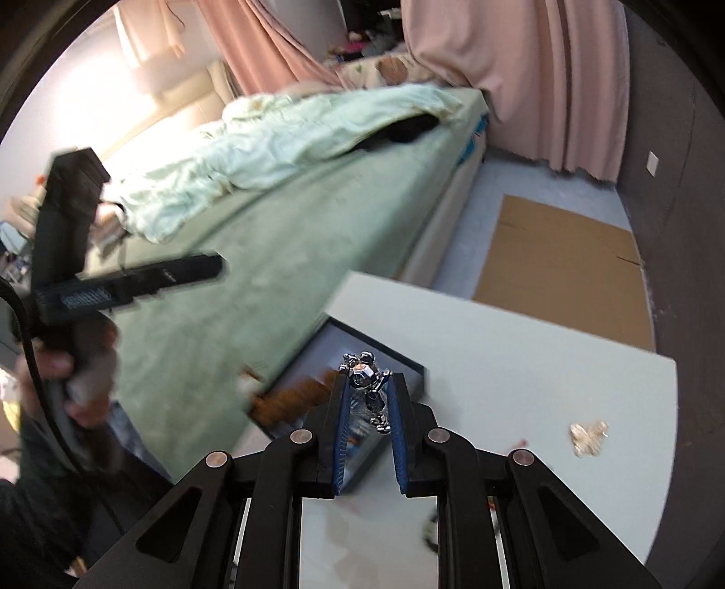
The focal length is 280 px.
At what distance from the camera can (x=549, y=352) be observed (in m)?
0.232

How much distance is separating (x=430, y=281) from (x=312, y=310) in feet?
1.561

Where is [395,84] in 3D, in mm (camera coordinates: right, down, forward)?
(169, -1305, 1201)

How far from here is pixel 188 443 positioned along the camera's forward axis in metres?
0.257

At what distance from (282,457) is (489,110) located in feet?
5.129

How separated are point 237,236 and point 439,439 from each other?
53.7 centimetres

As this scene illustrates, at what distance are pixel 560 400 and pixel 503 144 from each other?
1489mm

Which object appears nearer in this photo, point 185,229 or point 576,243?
point 185,229

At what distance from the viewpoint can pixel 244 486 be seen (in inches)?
2.38

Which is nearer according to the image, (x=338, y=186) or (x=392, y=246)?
(x=392, y=246)

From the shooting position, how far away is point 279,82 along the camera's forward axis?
1382 mm

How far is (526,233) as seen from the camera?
91.7 centimetres

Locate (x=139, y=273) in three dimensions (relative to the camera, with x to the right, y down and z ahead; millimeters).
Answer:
(-120, -20, 111)

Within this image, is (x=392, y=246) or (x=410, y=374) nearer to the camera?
(x=410, y=374)

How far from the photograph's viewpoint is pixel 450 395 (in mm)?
238

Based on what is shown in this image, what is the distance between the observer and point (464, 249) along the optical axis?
0.936 m

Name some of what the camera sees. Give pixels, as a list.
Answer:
- figure-shaped charm (365, 376)

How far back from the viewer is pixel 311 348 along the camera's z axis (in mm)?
248
